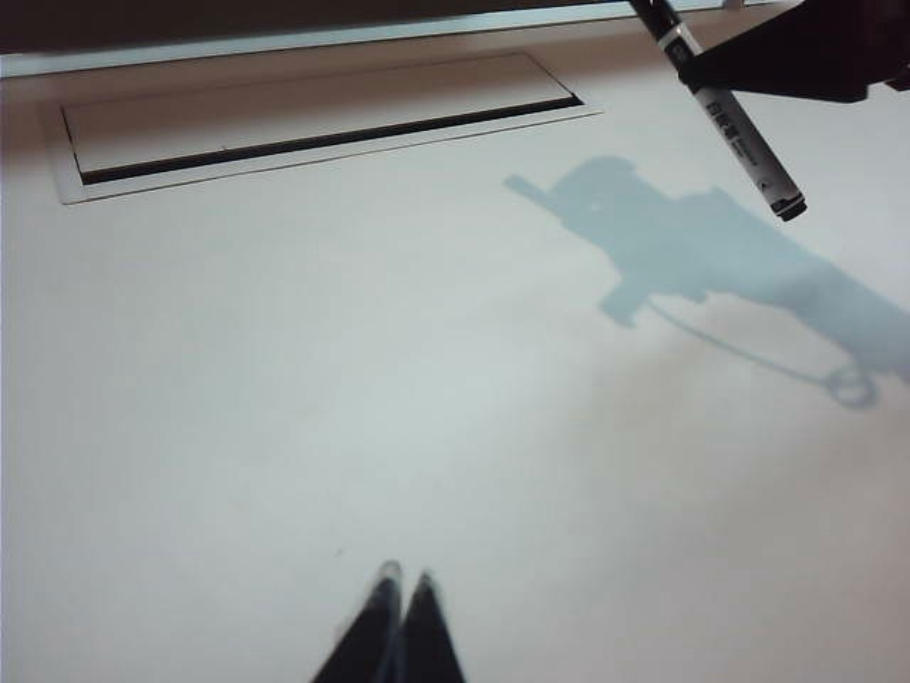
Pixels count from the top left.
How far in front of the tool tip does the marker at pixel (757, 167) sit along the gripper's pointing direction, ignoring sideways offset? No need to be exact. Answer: Something like 0.26 m.
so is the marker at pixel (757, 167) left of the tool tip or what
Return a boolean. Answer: false
